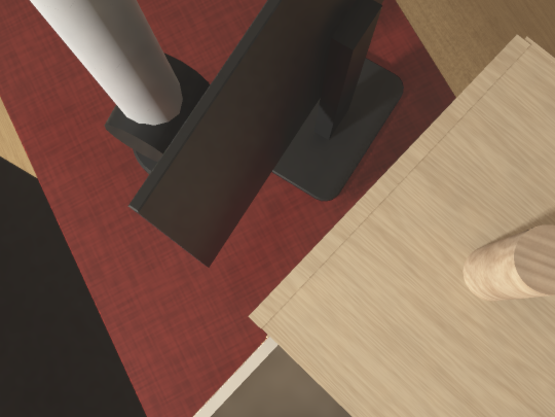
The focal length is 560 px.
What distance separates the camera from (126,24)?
1.563ft

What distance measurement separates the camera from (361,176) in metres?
0.819

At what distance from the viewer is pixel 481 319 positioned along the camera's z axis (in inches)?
14.02

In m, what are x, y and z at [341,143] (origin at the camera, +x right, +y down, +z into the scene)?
(0.092, -0.093, 0.819)

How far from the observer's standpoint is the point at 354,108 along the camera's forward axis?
830 millimetres

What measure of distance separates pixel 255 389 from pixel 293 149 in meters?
0.420

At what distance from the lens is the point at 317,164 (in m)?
0.813

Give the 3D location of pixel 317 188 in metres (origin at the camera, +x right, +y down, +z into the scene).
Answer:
(0.056, -0.028, 0.805)

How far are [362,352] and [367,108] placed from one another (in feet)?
1.765

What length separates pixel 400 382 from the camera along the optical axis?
0.348 m

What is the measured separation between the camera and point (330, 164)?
2.667ft

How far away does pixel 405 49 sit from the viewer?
858 millimetres

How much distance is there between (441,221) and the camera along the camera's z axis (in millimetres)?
369

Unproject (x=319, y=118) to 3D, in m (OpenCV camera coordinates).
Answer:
(0.056, -0.121, 0.768)
